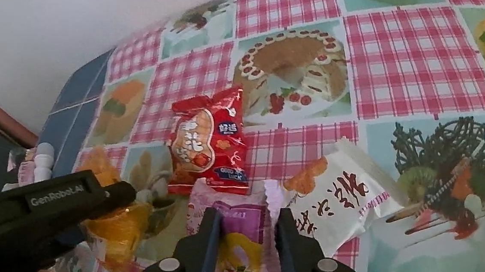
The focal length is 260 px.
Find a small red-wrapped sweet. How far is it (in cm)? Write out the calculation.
Position in the image: (208, 146)
Edge pixels: (170, 140), (243, 140)
Span in the image = 243 - 170 = 73 px
Actual span ~ 5.7 cm
Distance from the camera = focal length * actual span / span in the image = 260 * 5.7 / 73 = 20.3 cm
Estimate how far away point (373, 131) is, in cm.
17.2
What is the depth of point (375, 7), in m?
0.218
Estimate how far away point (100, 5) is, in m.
0.407
